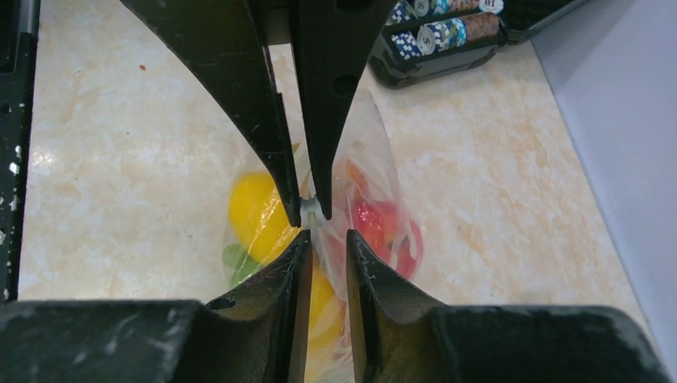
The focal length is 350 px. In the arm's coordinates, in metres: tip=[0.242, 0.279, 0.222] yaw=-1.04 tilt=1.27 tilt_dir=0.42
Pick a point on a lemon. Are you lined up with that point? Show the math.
Lemon: at (264, 230)
Spot straight below the gripper: (260, 292)
Error right in the picture ≈ -0.014 m
Error up in the picture ≈ 0.031 m
Picture right, in the arm's axes = (cos(yaw), sin(yaw)) = (cos(-1.04), sin(-1.04)) = (0.506, -0.862)
Picture up, in the arm's axes = (-sin(yaw), cos(yaw)) = (0.862, 0.506)
Move = error right × picture right + error up × picture up = -0.014 × (0.506, -0.862) + 0.031 × (0.862, 0.506) = (0.020, 0.028) m
Goal = tip + move = (0.242, 0.279) + (0.020, 0.028) = (0.262, 0.307) m
Length of the move = √(0.020² + 0.028²) = 0.034 m
Lined up (within 0.02 m)? 0.034 ≥ 0.02, so no
